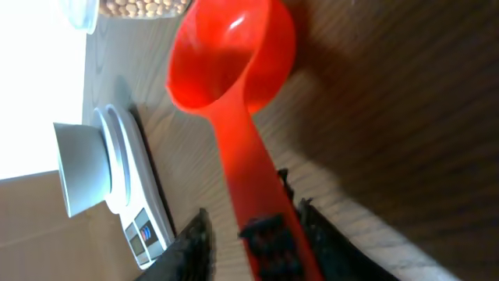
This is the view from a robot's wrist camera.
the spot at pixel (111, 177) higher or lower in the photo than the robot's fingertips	Higher.
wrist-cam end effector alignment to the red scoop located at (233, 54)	1 cm to the left, 6 cm up.
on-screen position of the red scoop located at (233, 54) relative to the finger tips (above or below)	Above.
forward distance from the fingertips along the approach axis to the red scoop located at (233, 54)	6 cm.
